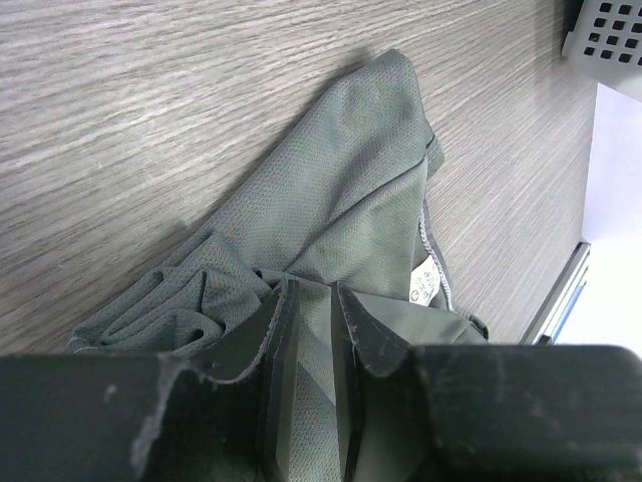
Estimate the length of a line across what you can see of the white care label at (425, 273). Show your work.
True span ≈ 2.9 cm
Endpoints: (422, 304), (428, 256)
Span in the image = sqrt((428 - 422)^2 + (304 - 256)^2) = 48 px
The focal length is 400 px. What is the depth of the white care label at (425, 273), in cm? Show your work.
Distance from the camera = focal length * true span / span in the image = 400 * 2.9 / 48 = 24.2 cm
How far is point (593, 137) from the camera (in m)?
0.508
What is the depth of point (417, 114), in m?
0.169
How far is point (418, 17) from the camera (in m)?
0.190
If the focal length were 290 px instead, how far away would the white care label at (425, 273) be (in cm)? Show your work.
Distance from the camera = focal length * true span / span in the image = 290 * 2.9 / 48 = 17.5 cm
